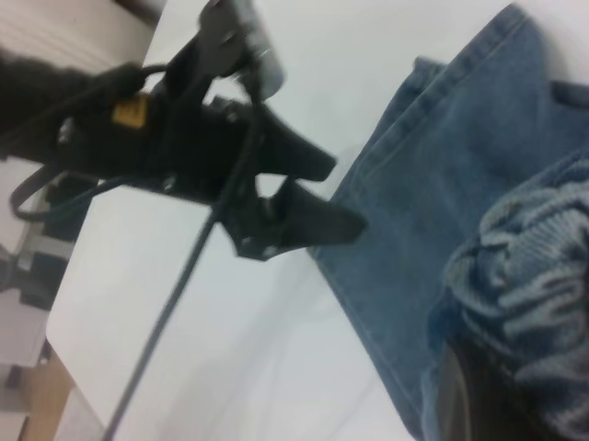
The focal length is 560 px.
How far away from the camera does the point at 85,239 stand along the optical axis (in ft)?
2.961

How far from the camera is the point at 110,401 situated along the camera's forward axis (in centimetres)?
69.0

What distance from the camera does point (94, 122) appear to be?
29.0cm

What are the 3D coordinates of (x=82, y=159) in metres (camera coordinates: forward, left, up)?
(0.293, 0.108, 0.034)

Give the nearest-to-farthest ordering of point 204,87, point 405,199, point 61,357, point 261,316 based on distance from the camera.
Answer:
point 204,87
point 405,199
point 261,316
point 61,357

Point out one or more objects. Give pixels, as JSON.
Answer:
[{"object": "ruched waistband", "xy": [534, 277]}]

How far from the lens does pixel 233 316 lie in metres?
0.556

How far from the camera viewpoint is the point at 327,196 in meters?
0.506

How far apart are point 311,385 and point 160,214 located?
36.3cm

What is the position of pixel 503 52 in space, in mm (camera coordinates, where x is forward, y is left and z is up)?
(378, -143, 116)

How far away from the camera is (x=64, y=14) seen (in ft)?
3.123

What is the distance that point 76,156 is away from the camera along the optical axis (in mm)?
291

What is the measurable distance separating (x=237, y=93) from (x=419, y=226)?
374mm

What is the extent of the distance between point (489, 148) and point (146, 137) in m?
0.212

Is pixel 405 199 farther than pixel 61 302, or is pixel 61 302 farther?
pixel 61 302

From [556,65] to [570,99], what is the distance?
54 millimetres

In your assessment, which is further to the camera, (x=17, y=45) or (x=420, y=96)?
(x=17, y=45)

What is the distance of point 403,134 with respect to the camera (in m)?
0.419
